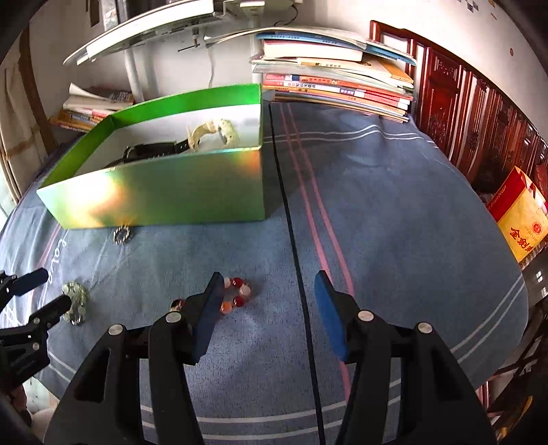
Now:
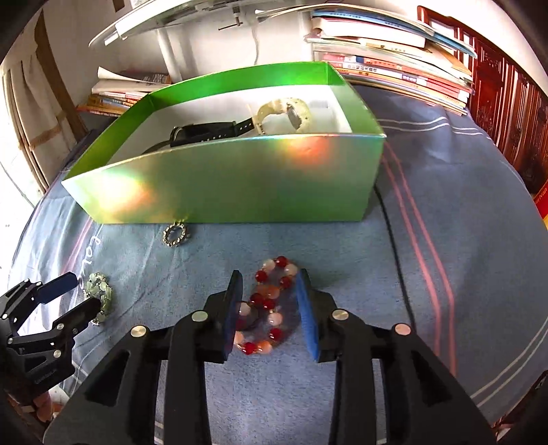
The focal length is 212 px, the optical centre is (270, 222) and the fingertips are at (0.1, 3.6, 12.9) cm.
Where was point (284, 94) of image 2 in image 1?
[220, 114]
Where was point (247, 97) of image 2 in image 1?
[190, 118]
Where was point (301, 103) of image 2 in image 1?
[227, 123]
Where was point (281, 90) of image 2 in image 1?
[219, 111]
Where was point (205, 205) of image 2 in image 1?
[147, 210]
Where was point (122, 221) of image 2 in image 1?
[84, 226]
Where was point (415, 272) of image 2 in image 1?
[312, 261]
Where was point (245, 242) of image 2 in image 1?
[175, 241]
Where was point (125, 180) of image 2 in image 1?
[87, 189]
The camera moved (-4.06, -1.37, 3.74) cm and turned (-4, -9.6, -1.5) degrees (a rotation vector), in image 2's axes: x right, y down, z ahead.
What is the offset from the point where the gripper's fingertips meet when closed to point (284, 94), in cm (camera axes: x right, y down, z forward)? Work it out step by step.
In image 1: (220, 114)
Lens distortion: too large to triangulate
Depth ≈ 24.9 cm
Right of the camera ≈ 1.9 cm
Down from the camera ≈ -17.5 cm
Offset = (right, down, depth) - fingertips = (1.9, -17.5, 24.9) - (0.1, 3.6, 12.9) = (1.8, -21.1, 12.0) cm
Would the fingertips close on that exact spot? no
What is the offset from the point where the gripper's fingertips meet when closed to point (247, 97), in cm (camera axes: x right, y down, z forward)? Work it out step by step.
In image 1: (190, 118)
Lens distortion: too large to triangulate
Depth ≈ 25.6 cm
Right of the camera ≈ -3.2 cm
Down from the camera ≈ -17.5 cm
Offset = (right, down, depth) - fingertips = (-3.2, -17.5, 25.6) - (0.1, 3.6, 12.9) = (-3.3, -21.1, 12.7) cm
Would the fingertips close on that exact spot? no
